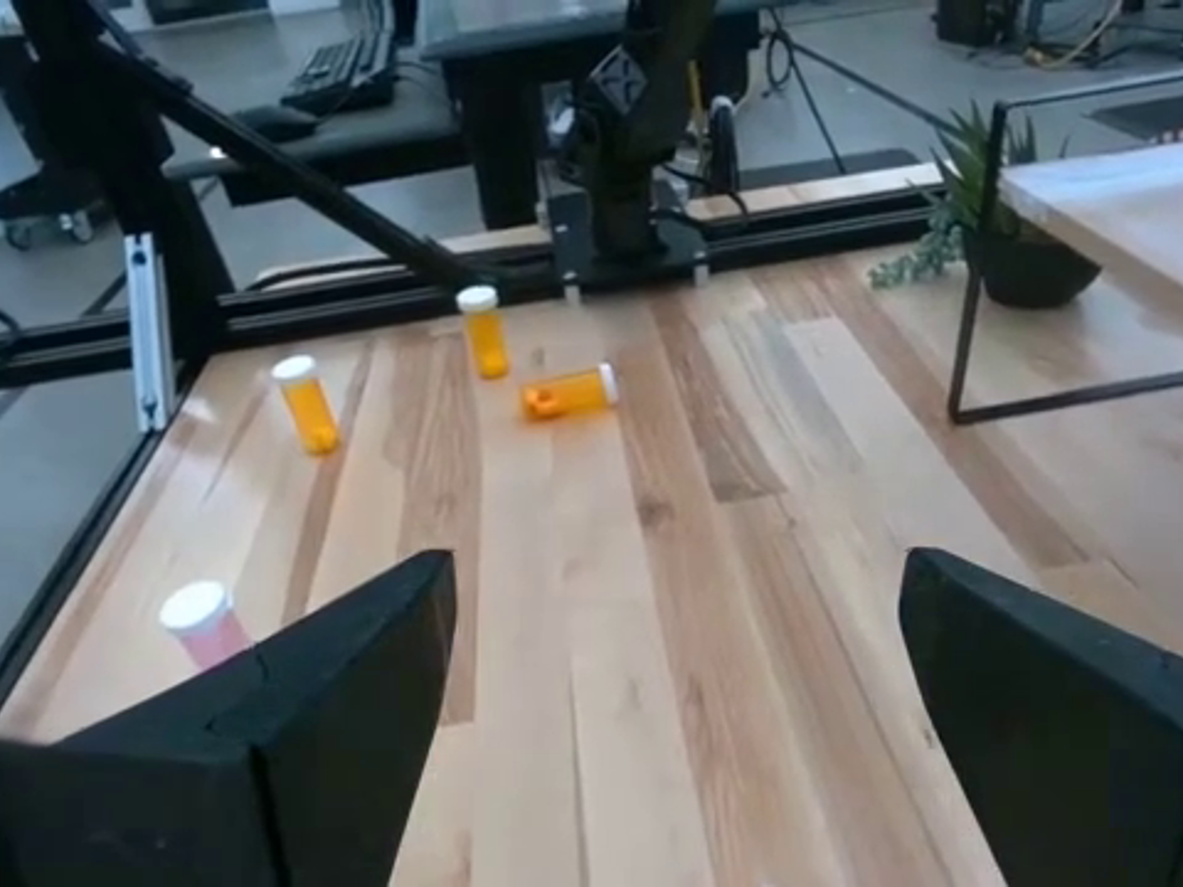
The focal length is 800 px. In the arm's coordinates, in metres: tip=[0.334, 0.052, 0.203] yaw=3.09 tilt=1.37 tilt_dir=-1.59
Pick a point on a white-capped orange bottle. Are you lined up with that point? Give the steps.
White-capped orange bottle: at (296, 380)
Spot straight below the gripper: below the picture
Error right in the picture ≈ -0.228 m
Error up in the picture ≈ 0.362 m
Picture right, in the arm's axes = (cos(yaw), sin(yaw)) = (cos(3.09), sin(3.09)) = (-0.999, 0.052)
Picture up, in the arm's axes = (-sin(yaw), cos(yaw)) = (-0.052, -0.999)
Move = error right × picture right + error up × picture up = -0.228 × (-0.999, 0.052) + 0.362 × (-0.052, -0.999) = (0.209, -0.373) m
Goal = tip + move = (0.334, 0.052) + (0.209, -0.373) = (0.543, -0.321) m
Length of the move = √(0.209² + (-0.373)²) = 0.428 m
Lined up (within 0.02 m)? 0.428 ≥ 0.02, so no
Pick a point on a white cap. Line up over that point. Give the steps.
White cap: at (193, 612)
Spot straight below the gripper: below the picture
Error right in the picture ≈ -0.204 m
Error up in the picture ≈ 0.157 m
Picture right, in the arm's axes = (cos(yaw), sin(yaw)) = (cos(3.09), sin(3.09)) = (-0.999, 0.052)
Picture up, in the arm's axes = (-sin(yaw), cos(yaw)) = (-0.052, -0.999)
Move = error right × picture right + error up × picture up = -0.204 × (-0.999, 0.052) + 0.157 × (-0.052, -0.999) = (0.196, -0.167) m
Goal = tip + move = (0.334, 0.052) + (0.196, -0.167) = (0.530, -0.115) m
Length of the move = √(0.196² + (-0.167)²) = 0.257 m
Lined up before the move (within 0.02 m)? 0.257 ≥ 0.02, so no
